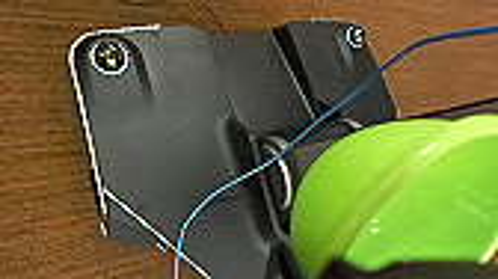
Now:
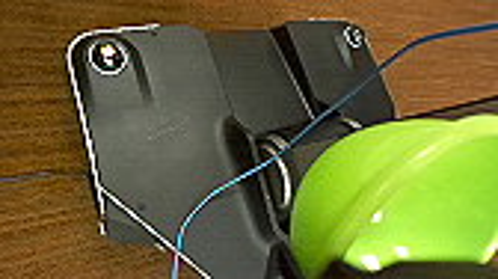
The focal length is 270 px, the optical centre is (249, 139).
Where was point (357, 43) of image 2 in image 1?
[357, 43]
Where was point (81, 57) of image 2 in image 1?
[83, 57]
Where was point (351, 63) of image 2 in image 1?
[351, 63]
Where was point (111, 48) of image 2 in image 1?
[113, 48]
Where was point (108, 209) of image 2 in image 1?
[110, 209]
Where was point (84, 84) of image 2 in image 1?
[86, 85]
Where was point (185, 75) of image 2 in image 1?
[186, 75]
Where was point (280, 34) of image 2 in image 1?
[280, 33]
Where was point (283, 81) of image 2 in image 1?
[283, 80]
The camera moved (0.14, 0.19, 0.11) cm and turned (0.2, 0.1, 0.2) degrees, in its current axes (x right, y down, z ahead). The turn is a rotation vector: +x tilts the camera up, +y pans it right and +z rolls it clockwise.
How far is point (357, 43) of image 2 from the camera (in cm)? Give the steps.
Match in image 1: (357, 43)
Lens distortion: small
With the camera's turn undone = (357, 43) rotated by (-0.2, -0.1, -0.2) degrees = (356, 44)
Disparity in x = 356 - 357 = -1 px, too small to triangulate
Depth: about 65.6 cm
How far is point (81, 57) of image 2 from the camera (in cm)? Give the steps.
Match in image 1: (83, 57)
Lens distortion: small
With the camera's turn undone = (83, 57) rotated by (-0.2, -0.1, -0.2) degrees = (82, 59)
Disparity in y = 59 - 57 = 2 px, too small to triangulate
Depth: about 40.4 cm
